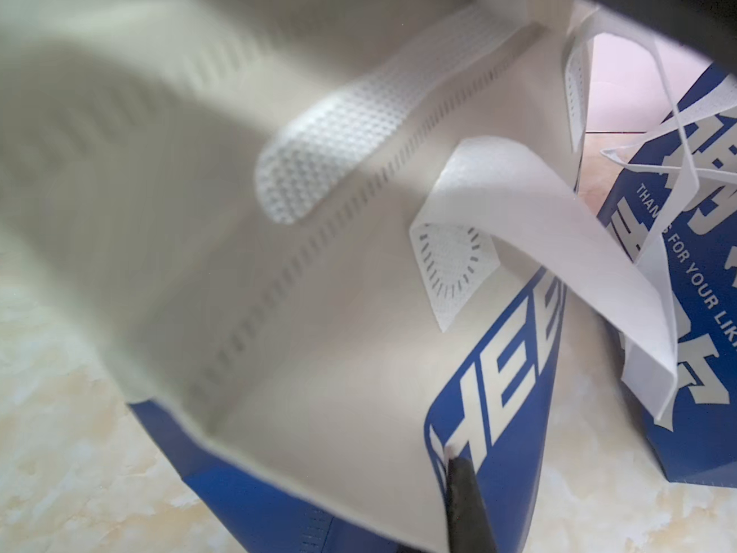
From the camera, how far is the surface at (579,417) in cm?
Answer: 25.5 centimeters.
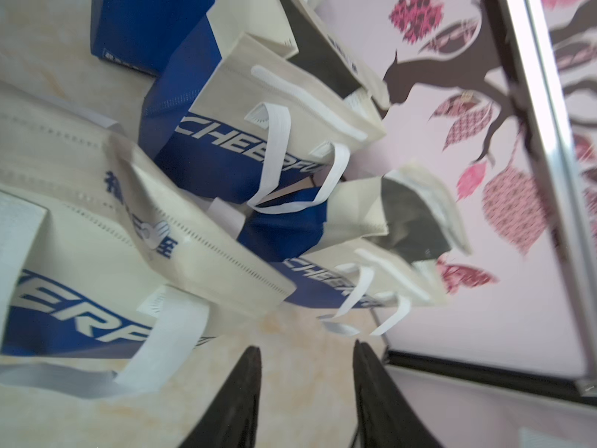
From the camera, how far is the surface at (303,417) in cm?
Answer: 47.2 centimeters.
